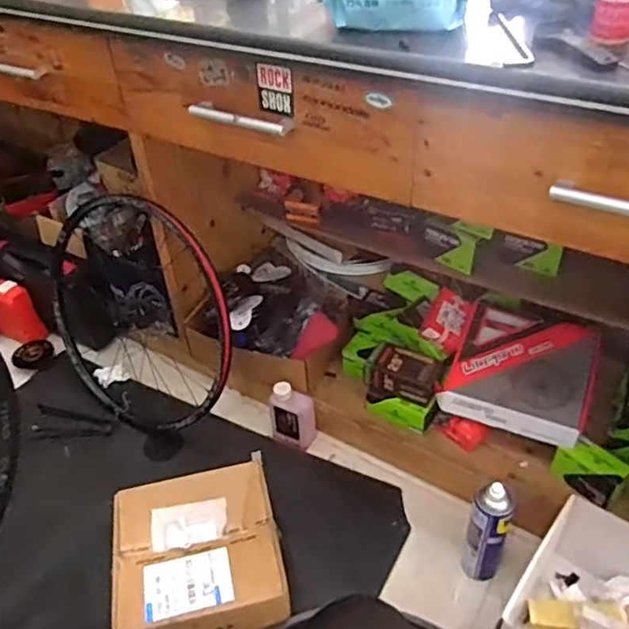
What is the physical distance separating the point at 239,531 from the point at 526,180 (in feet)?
2.465

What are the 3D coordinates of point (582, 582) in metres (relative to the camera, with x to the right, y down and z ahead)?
(0.476, 0.477, 1.121)

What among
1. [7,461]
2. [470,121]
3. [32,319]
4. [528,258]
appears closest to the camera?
[470,121]

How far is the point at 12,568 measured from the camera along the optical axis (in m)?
1.270

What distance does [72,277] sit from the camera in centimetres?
150.1

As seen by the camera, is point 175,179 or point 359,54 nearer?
point 359,54

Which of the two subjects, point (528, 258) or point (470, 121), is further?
point (528, 258)

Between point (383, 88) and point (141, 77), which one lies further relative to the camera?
point (141, 77)

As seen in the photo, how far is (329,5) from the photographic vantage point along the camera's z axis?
81.4cm

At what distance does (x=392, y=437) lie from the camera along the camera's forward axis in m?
1.273

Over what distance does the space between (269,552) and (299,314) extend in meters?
0.463

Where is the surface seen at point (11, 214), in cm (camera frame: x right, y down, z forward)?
(-73.3, -24.3, 148.7)

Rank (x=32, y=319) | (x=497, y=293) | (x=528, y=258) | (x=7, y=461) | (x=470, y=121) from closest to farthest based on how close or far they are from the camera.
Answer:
(x=470, y=121) < (x=7, y=461) < (x=528, y=258) < (x=497, y=293) < (x=32, y=319)

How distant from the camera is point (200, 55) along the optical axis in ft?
3.107

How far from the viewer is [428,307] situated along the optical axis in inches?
51.08

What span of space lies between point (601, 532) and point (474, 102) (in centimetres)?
76.0

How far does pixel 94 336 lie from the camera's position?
1565 mm

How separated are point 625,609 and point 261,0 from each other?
3.884ft

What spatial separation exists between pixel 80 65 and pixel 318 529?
102.9cm

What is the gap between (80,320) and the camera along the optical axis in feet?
5.074

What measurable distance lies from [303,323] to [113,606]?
603 mm

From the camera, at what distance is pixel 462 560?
1177 mm

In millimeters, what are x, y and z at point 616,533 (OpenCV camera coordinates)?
(501, 362, 1043)
